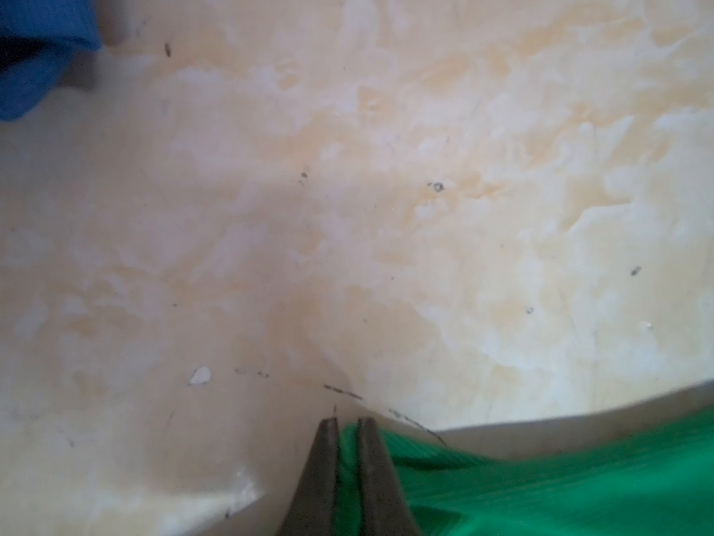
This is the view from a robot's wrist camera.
1. How far from the camera would you say the surface at x=626, y=144 is? Reply in plain English.
It's about 4.4 in away.
2. Report the point-to-point distance between the surface at x=622, y=248 and the surface at x=423, y=155. Reply in plain English.
The distance is about 3.1 in.
3. The surface at x=626, y=144 and the surface at x=461, y=247: distance? Reply in plain English.
They're about 2.7 in apart.
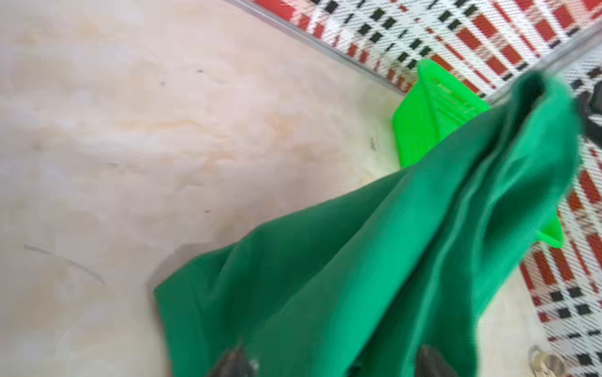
4. How far from the camera would you say the surface at x=107, y=195 is? Reply in plain English.
It's about 9.9 in away.
5. Report the point-to-point distance between the surface at x=107, y=195 and the surface at x=572, y=299. Reply in plain English.
The distance is about 30.5 in.
6. The surface at x=127, y=319 and the surface at x=293, y=81: distance? Reply in plain English.
They're about 12.8 in apart.
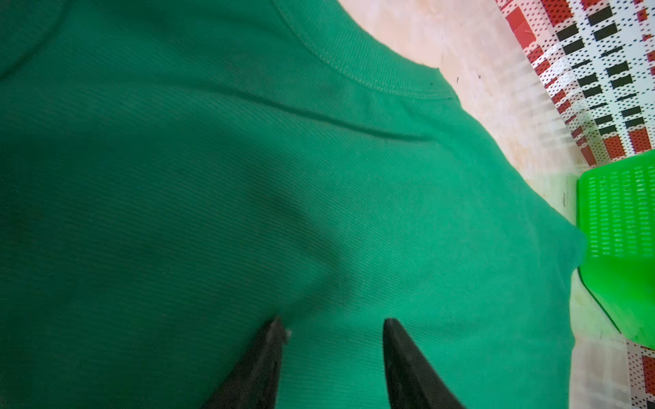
7. How far from the camera would you say the surface at x=535, y=52 is? Reply in plain English.
It's about 15.3 in away.
8. Report the point-to-point distance between the surface at x=118, y=30 and the surface at x=535, y=52. Reply in plain English.
The distance is about 21.8 in.
9. The surface at x=272, y=277 and the surface at x=318, y=143: distance? Reply in plain English.
They're about 2.4 in apart.
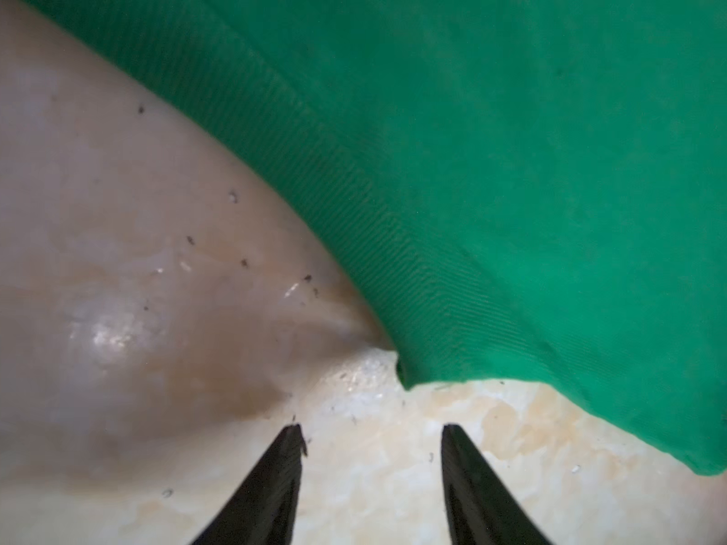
10. How far from the camera would you say the surface at x=229, y=200 is? Reply in plain English.
It's about 3.5 in away.
11. Report the point-to-point distance between the surface at x=229, y=200 and the surface at x=112, y=196. Reply in plain English.
The distance is about 1.1 in.
12. The surface at x=87, y=238 and the surface at x=62, y=104: distance? Reply in plain English.
They're about 1.2 in apart.
